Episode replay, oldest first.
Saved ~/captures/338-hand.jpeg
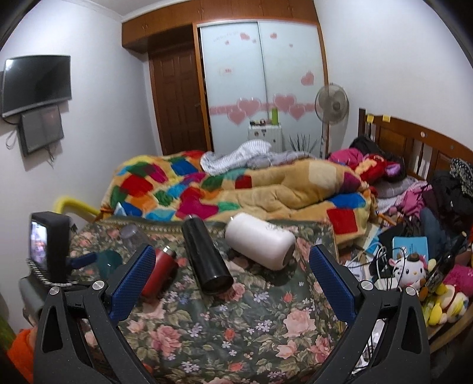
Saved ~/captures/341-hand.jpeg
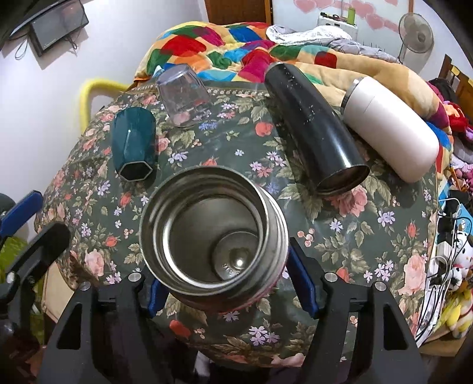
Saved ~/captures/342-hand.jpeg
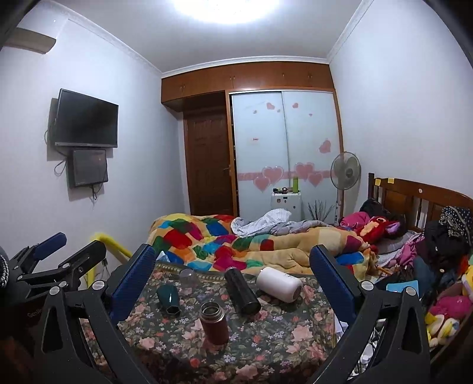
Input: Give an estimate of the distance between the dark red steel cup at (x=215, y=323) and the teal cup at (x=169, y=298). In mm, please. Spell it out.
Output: two hundred seven millimetres
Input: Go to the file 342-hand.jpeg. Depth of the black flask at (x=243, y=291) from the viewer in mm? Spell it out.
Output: four hundred eighty-one millimetres
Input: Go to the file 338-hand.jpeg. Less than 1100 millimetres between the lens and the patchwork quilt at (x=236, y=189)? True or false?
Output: true
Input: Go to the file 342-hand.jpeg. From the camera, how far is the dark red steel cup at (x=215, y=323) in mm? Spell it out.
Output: three hundred twenty-four millimetres
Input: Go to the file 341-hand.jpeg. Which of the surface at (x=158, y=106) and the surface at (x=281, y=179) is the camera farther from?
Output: the surface at (x=158, y=106)
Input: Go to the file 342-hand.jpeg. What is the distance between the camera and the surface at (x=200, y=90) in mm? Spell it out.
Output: two thousand two hundred sixty millimetres
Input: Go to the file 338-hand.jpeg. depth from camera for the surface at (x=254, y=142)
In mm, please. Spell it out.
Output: one thousand one hundred thirty-seven millimetres
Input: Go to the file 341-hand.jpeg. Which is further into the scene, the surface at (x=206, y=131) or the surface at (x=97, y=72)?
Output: the surface at (x=97, y=72)
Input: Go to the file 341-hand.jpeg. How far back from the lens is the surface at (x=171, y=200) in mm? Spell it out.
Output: eighty-five millimetres
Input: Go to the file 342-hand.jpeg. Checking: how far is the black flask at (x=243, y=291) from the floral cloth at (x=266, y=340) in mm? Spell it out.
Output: one hundred sixty-eight millimetres
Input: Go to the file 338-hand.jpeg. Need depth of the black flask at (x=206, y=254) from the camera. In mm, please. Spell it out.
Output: three hundred thirty millimetres
